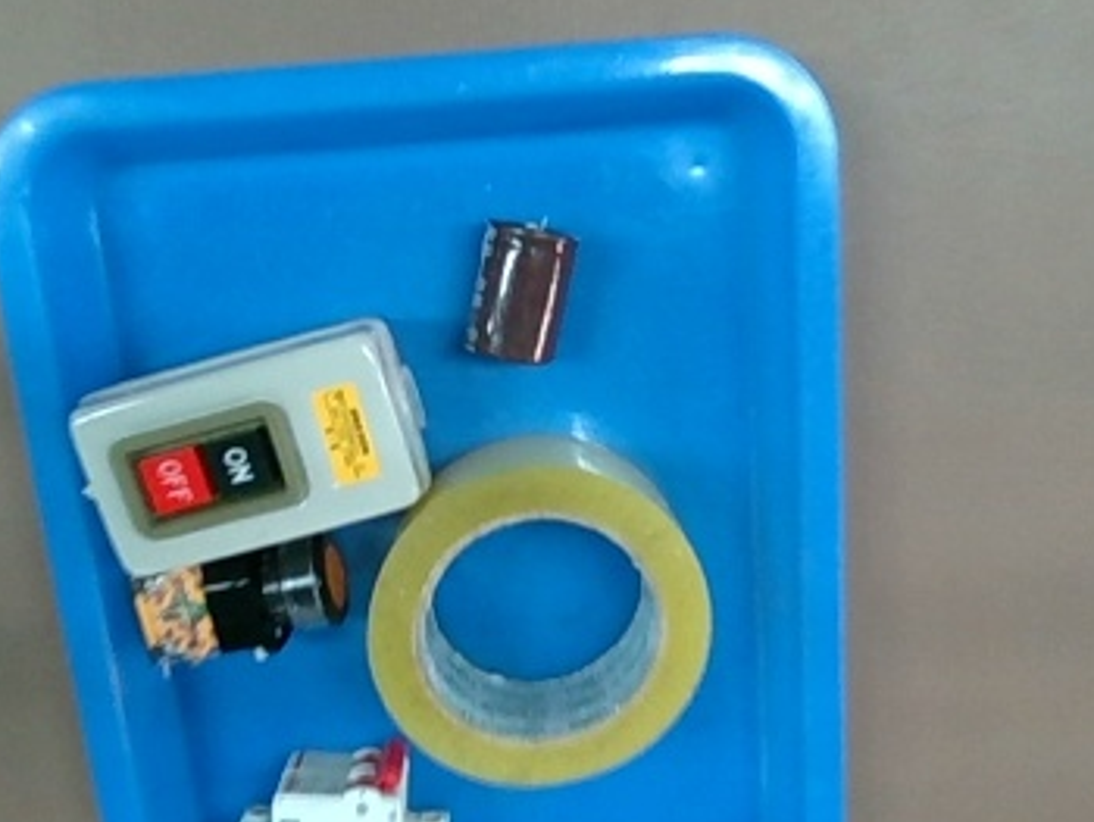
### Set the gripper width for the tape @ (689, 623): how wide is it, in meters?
about 0.110 meters

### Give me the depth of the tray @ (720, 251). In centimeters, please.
about 40.7 centimeters

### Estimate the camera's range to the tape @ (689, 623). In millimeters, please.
about 394 millimeters

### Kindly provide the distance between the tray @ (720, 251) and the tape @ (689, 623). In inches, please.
about 4.9 inches

